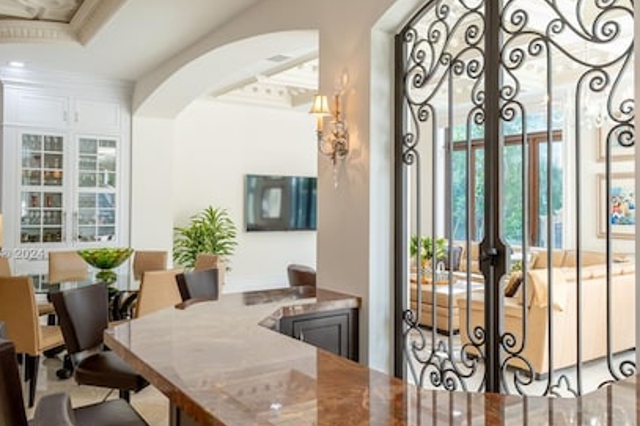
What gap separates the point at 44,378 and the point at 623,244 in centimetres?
561

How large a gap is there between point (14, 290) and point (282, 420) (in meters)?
3.59

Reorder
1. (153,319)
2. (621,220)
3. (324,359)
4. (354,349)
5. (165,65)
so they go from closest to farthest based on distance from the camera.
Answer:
(324,359), (153,319), (354,349), (621,220), (165,65)

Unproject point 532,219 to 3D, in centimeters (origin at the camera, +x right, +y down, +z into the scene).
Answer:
(105, 3, 283)

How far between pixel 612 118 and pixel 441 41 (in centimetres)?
134

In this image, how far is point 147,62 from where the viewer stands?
255 inches

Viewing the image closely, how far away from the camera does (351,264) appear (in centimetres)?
350

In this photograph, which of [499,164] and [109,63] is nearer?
[499,164]

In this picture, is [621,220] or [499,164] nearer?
[499,164]

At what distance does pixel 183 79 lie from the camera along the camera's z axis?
6.29m

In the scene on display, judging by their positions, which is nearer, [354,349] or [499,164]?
[499,164]

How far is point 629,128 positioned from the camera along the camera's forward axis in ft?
7.43

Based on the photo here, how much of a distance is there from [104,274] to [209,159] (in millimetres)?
3925

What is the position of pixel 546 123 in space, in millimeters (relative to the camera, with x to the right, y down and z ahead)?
(1051, -412, 2686)

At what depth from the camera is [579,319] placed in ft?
8.01

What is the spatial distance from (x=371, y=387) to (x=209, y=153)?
7606 mm

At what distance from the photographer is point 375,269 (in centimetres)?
337

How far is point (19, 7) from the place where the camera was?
18.0 feet

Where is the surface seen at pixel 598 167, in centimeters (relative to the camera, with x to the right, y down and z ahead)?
(272, -44, 561)

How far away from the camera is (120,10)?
477 centimetres

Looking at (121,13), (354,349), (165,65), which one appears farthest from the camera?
(165,65)

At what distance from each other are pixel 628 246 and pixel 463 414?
5.09 metres

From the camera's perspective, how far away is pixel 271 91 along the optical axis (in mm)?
9019
